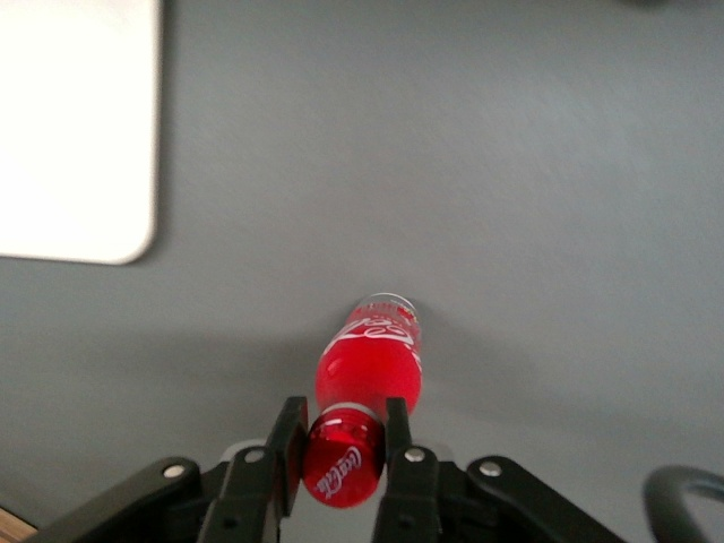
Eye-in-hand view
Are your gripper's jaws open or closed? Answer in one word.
Open
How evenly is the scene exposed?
The white object in the top left corner is overexposed, while the rest of the scene is fairly dim.
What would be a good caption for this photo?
A robot gripper reaches around a red Coca-Cola bottle on a plain grey surface.
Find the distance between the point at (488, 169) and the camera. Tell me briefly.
325 millimeters or so.
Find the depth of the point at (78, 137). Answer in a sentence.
Its depth is about 352 millimeters.
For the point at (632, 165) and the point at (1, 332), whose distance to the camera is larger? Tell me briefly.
Farther: the point at (1, 332)
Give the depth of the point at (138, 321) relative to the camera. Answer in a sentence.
It's about 360 millimeters away.
